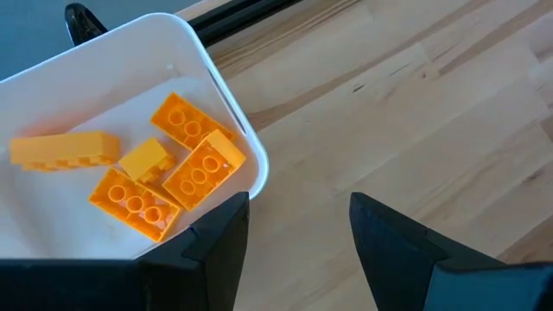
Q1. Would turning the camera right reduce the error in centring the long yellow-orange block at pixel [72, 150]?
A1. no

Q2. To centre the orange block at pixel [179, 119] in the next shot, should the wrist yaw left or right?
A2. left

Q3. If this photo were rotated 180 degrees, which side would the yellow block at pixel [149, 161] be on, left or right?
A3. right

